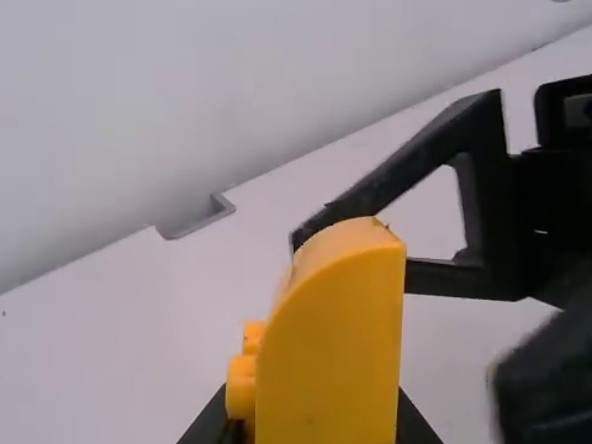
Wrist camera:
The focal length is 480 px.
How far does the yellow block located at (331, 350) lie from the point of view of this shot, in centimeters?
6.7 centimeters
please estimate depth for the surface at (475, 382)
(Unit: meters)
0.280 meters
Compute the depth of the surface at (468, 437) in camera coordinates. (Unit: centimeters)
25.6 centimeters
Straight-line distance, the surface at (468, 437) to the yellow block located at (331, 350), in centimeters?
23.1 centimeters
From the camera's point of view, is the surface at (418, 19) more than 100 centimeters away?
no
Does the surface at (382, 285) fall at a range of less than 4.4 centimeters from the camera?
no
